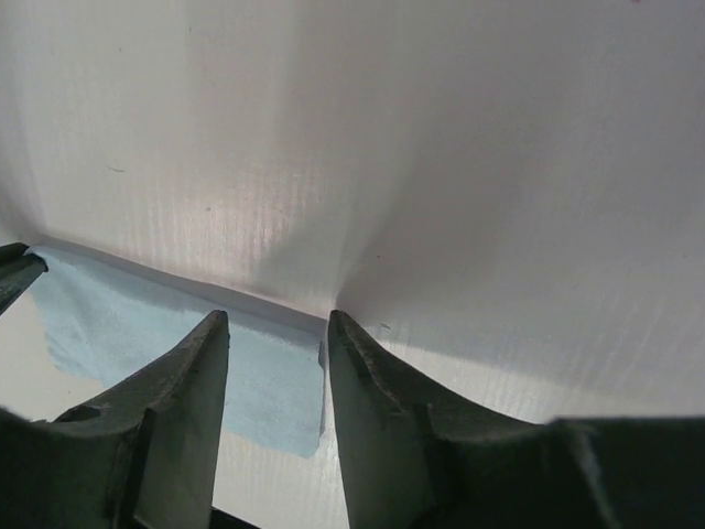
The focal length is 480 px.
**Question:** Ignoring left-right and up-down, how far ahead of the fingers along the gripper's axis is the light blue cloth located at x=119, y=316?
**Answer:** Around 2.3 centimeters forward.

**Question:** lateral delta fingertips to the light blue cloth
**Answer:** About 6.4 centimeters to the left, I think.

